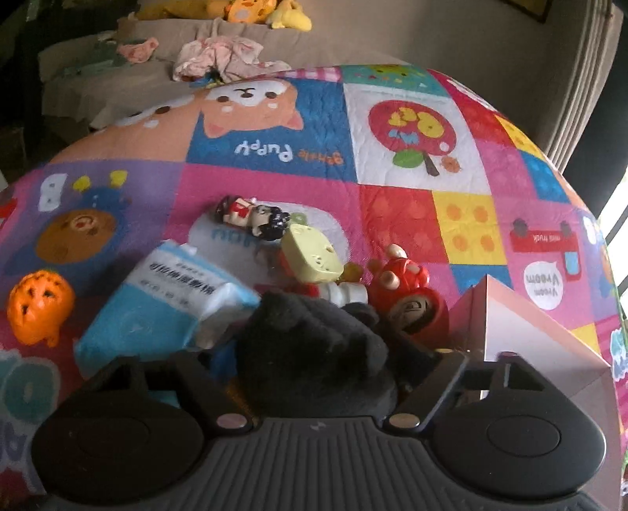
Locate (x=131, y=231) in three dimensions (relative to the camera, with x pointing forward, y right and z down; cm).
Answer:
(21.8, -16.4, -2.9)

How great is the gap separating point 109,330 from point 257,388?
0.081 meters

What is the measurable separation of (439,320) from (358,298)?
0.196ft

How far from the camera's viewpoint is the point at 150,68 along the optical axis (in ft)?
3.155

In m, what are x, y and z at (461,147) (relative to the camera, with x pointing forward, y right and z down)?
(0.366, 0.207, -0.170)

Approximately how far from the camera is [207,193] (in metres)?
0.269

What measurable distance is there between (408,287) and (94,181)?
0.318m

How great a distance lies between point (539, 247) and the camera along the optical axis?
0.329 m

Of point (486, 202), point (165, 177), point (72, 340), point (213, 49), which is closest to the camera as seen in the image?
point (72, 340)

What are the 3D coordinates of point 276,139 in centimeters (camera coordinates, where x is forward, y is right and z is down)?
(32.0, -4.9, -14.6)

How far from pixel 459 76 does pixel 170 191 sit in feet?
4.080

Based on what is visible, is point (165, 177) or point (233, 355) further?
point (165, 177)

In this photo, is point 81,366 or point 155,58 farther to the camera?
point 155,58

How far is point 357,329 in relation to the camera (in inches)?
4.62

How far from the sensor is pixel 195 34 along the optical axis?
3.459 feet

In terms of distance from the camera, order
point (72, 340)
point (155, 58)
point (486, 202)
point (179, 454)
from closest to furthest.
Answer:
point (179, 454) → point (72, 340) → point (486, 202) → point (155, 58)

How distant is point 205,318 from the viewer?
13.5cm

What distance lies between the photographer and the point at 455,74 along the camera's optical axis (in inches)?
37.32

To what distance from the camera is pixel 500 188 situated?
34.9 centimetres

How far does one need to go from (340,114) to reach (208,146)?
0.607ft

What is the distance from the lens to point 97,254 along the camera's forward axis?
189 millimetres

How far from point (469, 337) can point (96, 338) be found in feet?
0.684

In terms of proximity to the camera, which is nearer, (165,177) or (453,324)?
(453,324)
